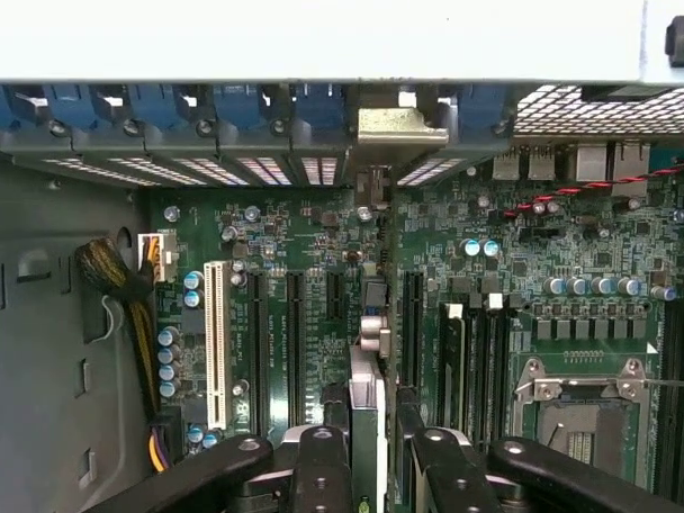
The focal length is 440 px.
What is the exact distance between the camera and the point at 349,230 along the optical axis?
234 mm

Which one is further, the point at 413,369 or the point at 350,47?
the point at 413,369

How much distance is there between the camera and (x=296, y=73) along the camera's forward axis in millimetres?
82

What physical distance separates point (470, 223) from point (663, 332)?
0.124 meters

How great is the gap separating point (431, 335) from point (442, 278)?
0.103 ft

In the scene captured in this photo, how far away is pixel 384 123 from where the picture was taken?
0.382ft

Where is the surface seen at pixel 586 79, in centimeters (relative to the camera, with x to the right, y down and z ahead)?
(4.6, -3.3, 8.4)

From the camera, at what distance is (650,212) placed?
0.784 ft

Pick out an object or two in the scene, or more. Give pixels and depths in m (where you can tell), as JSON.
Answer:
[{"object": "motherboard", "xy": [516, 262], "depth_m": 0.237}, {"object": "gpu", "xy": [365, 378]}]

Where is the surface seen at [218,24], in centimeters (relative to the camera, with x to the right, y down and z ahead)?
(-2.2, -4.2, 8.0)

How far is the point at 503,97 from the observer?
0.110 m

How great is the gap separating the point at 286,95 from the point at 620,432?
252 mm

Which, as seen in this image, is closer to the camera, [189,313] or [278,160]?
[278,160]

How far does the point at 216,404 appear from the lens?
0.222 metres

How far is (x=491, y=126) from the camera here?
0.124 meters

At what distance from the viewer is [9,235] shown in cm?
13.6

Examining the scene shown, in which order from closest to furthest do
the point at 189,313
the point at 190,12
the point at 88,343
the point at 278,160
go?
1. the point at 190,12
2. the point at 278,160
3. the point at 88,343
4. the point at 189,313

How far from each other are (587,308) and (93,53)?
24.8 cm
